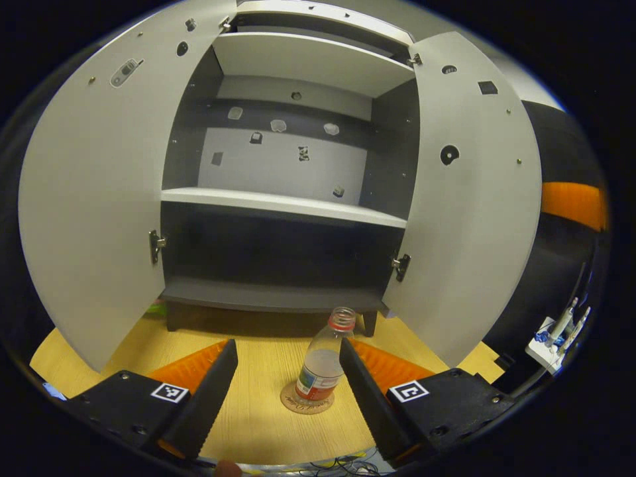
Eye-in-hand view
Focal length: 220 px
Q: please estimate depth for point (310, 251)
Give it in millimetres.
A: 611 mm
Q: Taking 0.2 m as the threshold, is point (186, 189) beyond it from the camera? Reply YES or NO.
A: YES
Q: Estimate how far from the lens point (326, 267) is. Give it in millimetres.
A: 528 mm
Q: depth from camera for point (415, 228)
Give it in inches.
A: 14 in
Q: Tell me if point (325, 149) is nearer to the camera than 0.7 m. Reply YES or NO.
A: YES
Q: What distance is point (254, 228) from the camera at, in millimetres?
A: 552 mm
